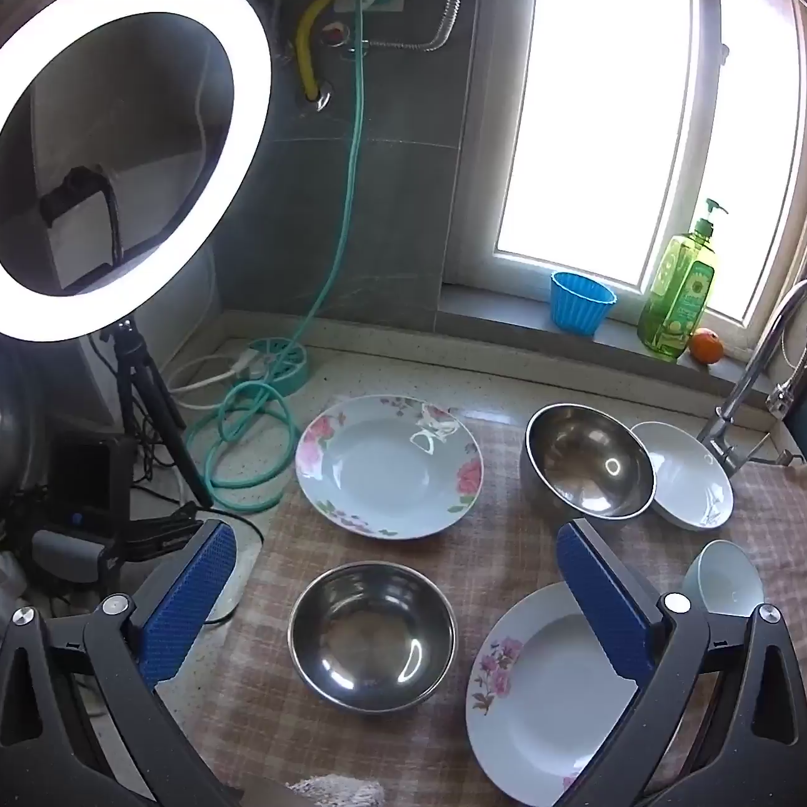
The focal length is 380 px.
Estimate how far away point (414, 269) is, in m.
0.509
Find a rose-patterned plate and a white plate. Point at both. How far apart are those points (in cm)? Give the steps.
Rose-patterned plate: at (389, 467), depth ≈ 38.9 cm
White plate: at (692, 476), depth ≈ 40.7 cm
Gap in the image plane ≈ 41.4 cm
Depth gap = 40.7 − 38.9 = 1.8 cm
Total distance = √(gap in the image plane² + depth gap²) = √(41.4² + 1.8²) = 41.4 cm
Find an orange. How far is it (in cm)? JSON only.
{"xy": [707, 348], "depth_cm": 51.5}
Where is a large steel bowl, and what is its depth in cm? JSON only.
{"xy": [589, 461], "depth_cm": 36.5}
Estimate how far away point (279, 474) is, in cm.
41.0
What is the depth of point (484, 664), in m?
0.227
